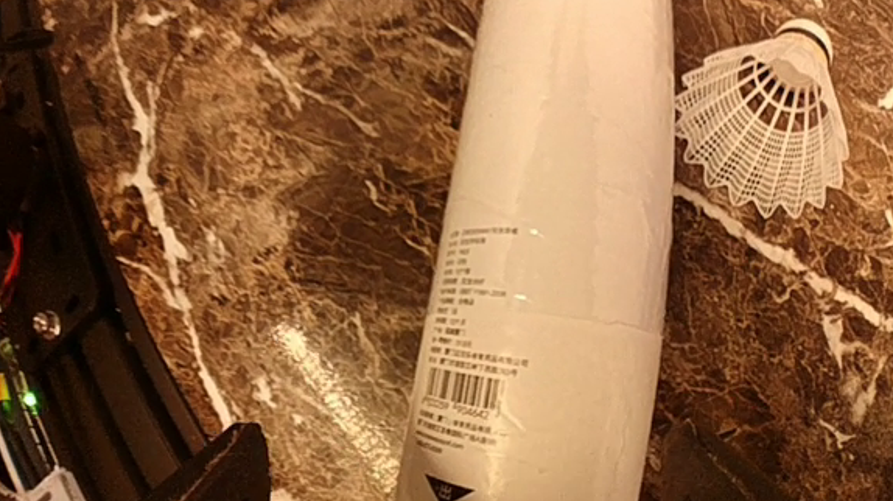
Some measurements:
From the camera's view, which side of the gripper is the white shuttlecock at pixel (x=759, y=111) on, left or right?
Right
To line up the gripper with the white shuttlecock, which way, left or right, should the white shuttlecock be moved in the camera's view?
Left
